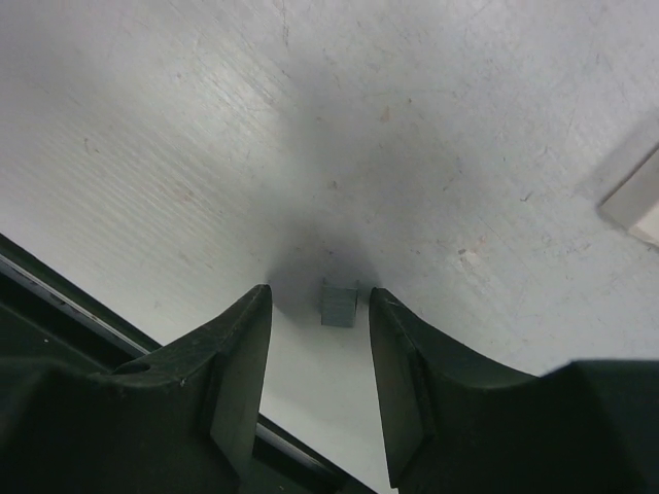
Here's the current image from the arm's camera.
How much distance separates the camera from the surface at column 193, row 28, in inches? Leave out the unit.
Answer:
4.4
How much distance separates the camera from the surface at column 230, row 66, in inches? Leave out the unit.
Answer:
4.6
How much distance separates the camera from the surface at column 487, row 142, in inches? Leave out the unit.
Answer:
4.7
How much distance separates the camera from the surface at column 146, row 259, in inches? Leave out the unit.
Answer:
6.0
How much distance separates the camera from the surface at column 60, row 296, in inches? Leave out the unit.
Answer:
6.7
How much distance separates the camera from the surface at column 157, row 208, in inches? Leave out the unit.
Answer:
5.6
